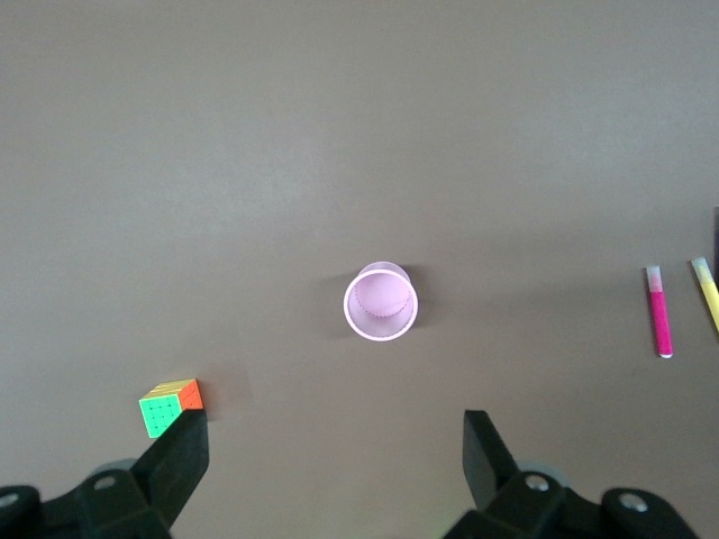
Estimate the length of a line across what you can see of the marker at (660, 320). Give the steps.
Actual size ≈ 12.8 cm
Edge pixels: (653, 266), (666, 358)
Size in pixels = √((666 − 653)² + (358 − 266)²) = 93 px
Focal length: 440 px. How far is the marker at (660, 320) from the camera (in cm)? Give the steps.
Depth = focal length × actual size / size in pixels = 440 × 12.8 / 93 = 60.6 cm
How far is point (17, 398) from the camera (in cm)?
70.1
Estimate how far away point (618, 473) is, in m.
0.633
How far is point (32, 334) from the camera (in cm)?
68.3
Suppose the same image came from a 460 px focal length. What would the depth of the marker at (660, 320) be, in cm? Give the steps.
Depth = focal length × actual size / size in pixels = 460 × 12.8 / 93 = 63.3 cm
